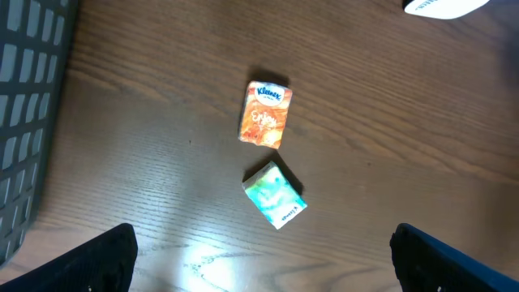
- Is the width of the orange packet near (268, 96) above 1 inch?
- yes
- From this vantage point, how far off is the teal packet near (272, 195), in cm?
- 33.2 centimeters
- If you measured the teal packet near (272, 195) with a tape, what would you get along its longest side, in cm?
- 7.7 centimeters
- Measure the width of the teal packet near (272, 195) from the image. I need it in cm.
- 5.0 centimeters
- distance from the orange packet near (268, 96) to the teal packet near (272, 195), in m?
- 0.122 meters
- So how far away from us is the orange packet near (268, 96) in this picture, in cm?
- 31.0 centimeters
